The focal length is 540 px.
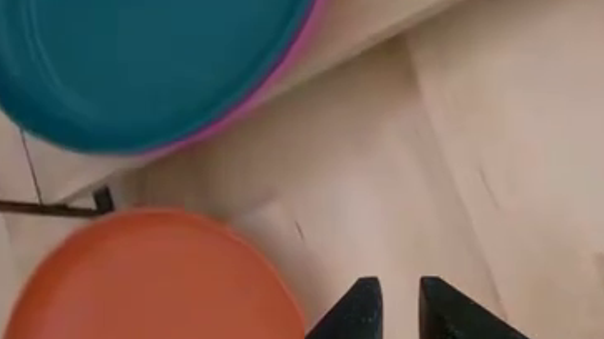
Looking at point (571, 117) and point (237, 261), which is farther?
point (237, 261)

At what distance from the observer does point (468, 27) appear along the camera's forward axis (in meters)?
0.274

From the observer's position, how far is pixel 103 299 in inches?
12.77

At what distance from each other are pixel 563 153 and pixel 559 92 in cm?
3.0

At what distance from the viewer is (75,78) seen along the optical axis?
0.917 feet

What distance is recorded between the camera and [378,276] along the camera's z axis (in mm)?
271

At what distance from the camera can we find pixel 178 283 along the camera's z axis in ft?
1.009

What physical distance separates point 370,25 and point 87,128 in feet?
0.457

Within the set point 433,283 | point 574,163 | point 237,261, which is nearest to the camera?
point 433,283

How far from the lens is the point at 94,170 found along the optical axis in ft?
0.962

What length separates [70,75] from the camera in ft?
0.923

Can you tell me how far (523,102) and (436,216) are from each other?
2.77 inches

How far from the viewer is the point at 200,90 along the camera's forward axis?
249mm

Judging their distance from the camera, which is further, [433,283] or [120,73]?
[120,73]

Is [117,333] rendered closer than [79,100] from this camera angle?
No

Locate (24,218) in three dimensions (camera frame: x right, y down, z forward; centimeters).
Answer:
(-17.5, 3.2, 36.0)

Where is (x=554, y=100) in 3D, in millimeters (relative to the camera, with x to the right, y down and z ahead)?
(122, -33, 253)

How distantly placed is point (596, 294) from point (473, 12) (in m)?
0.151

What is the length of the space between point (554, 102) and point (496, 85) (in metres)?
0.029

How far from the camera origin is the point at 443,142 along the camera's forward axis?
27.0cm

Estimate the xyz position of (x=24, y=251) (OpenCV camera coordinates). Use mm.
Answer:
(-175, 53, 357)

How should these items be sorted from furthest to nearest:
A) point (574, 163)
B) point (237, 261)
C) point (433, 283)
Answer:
point (237, 261) > point (574, 163) > point (433, 283)

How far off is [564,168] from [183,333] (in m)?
0.219
